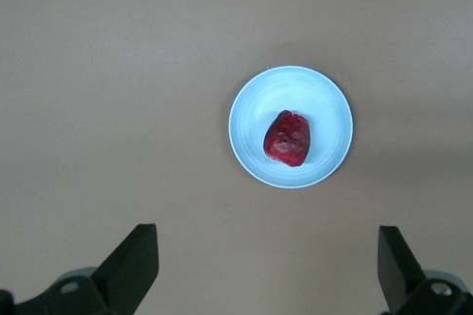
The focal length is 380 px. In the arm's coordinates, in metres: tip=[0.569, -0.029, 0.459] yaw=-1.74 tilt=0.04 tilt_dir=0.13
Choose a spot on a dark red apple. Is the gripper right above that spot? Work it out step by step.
Dark red apple: pixel (288, 137)
Where the gripper would land: (287, 135)
Gap right in the picture ≈ 0.001 m
Gap up in the picture ≈ -0.003 m
Picture right, in the arm's axes = (cos(yaw), sin(yaw)) = (cos(-1.74), sin(-1.74)) = (-0.168, -0.986)
Picture up, in the arm's axes = (-sin(yaw), cos(yaw)) = (0.986, -0.168)
Move = gap right × picture right + gap up × picture up = 0.001 × (-0.168, -0.986) + (-0.003) × (0.986, -0.168) = (-0.003, 0.000) m
Goal = tip + move = (0.569, -0.029) + (-0.003, 0.000) = (0.566, -0.029) m
Length of the move = √((-0.003)² + 0.000²) = 0.003 m
Lined up (within 0.02 m)? 0.003 < 0.02, so yes
